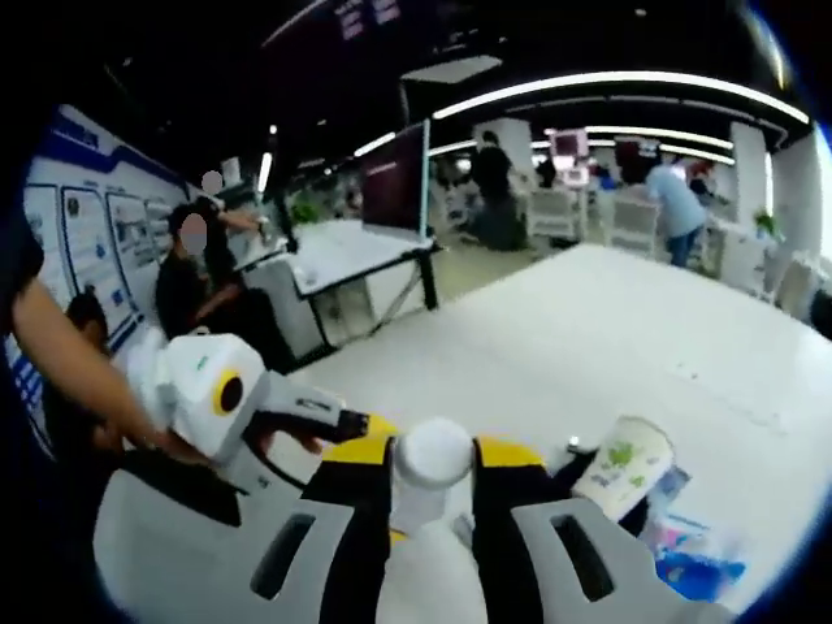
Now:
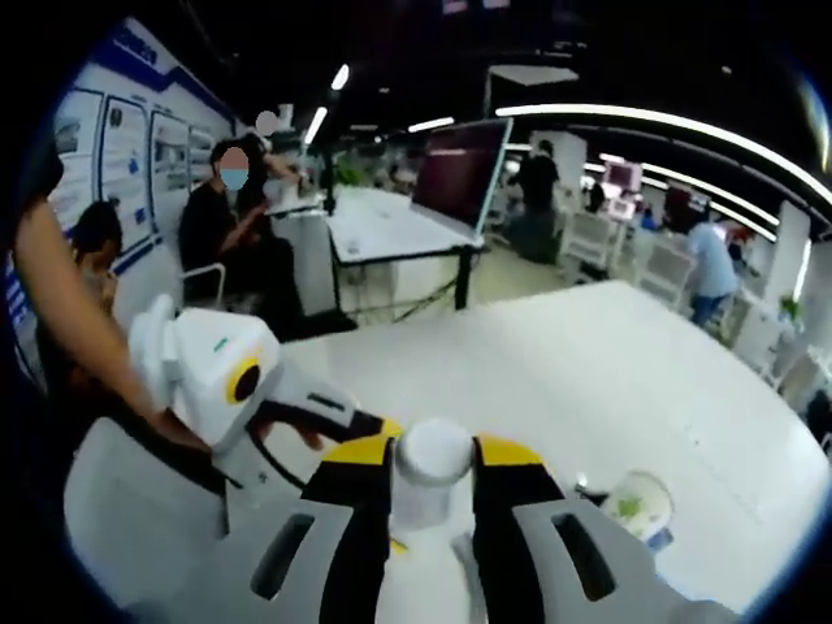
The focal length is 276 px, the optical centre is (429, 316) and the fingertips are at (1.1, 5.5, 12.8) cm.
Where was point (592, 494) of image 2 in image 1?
[584, 452]
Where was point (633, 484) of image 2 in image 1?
[624, 431]
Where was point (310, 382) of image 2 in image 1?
[295, 389]
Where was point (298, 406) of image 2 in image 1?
[289, 412]
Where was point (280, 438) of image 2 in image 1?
[282, 448]
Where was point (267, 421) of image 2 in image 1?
[267, 433]
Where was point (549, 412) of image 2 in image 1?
[529, 385]
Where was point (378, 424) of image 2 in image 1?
[365, 419]
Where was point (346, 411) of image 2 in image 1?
[332, 411]
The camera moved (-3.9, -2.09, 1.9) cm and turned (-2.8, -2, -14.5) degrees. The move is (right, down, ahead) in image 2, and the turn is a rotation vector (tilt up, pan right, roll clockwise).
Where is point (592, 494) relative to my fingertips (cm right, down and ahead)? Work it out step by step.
Match in image 1: (584, 452)
Lens distortion: too large to triangulate
Depth: about 20.1 cm
Right of the camera: about 16.7 cm
Down from the camera: about 18.3 cm
Offset = (right, down, depth) - fingertips = (16.7, 18.3, 20.1) - (1.1, 5.5, 12.8) = (15.6, 12.8, 7.3) cm
If I closed now, would that point be between the fingertips? no
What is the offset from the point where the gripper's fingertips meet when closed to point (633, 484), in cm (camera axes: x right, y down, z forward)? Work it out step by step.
Match in image 1: (624, 431)
Lens distortion: too large to triangulate
Depth: about 15.8 cm
Right of the camera: about 18.1 cm
Down from the camera: about 14.9 cm
Offset = (right, down, depth) - fingertips = (18.1, 14.9, 15.8) - (1.1, 5.5, 12.8) = (17.0, 9.4, 3.0) cm
If I closed now, would that point be between the fingertips? no
